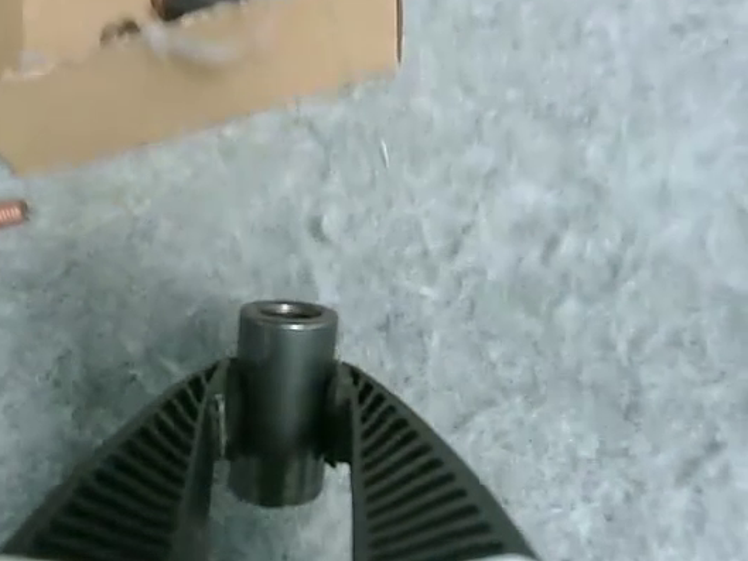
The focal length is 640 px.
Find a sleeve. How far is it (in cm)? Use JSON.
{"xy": [287, 345], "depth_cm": 11.7}
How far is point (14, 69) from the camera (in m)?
0.255
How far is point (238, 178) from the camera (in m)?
0.226
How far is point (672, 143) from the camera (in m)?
0.208
